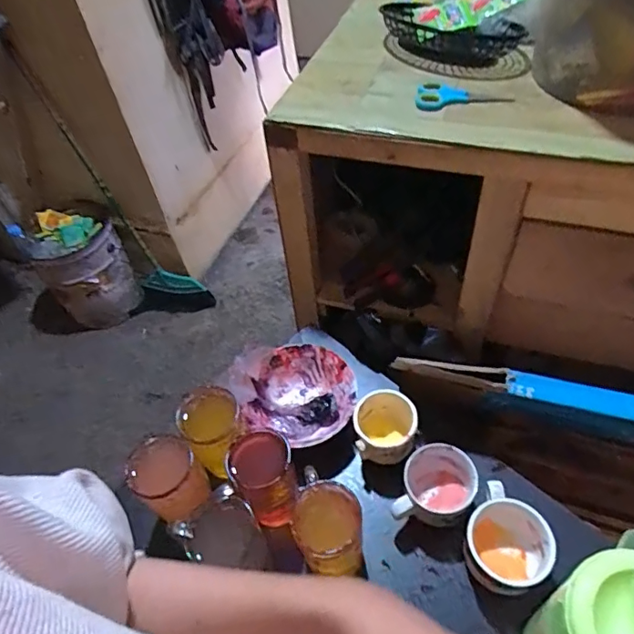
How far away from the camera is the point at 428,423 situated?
0.861m

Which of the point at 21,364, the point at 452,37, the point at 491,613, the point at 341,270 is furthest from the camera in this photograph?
the point at 21,364

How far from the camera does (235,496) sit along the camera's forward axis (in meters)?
0.555

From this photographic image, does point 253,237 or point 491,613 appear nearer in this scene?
point 491,613

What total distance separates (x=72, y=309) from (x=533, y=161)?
162.3cm

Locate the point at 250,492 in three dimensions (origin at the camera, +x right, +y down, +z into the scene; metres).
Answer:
(-0.071, 0.189, 0.550)

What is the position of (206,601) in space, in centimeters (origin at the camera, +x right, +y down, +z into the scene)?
(-7.0, 18.0, 32.2)

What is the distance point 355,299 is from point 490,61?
1.344 ft

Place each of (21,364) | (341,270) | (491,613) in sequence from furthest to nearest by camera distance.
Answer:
(21,364)
(341,270)
(491,613)

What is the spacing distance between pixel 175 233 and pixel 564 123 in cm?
153.7

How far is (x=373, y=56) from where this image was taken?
732mm

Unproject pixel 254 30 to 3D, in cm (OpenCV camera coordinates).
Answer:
(-22.6, -103.6, 184.4)

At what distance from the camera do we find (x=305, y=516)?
0.537 metres

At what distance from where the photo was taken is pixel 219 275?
78.78 inches

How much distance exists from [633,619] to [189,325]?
1605 mm

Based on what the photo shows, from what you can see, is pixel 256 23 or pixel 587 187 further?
pixel 256 23

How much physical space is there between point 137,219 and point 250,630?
5.431ft

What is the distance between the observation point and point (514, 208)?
637mm

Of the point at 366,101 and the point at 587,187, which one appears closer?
the point at 587,187

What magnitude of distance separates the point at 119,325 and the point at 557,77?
1.598m

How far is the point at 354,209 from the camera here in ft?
3.131

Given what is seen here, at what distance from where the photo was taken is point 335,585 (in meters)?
0.304

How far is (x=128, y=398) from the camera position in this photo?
1835 mm
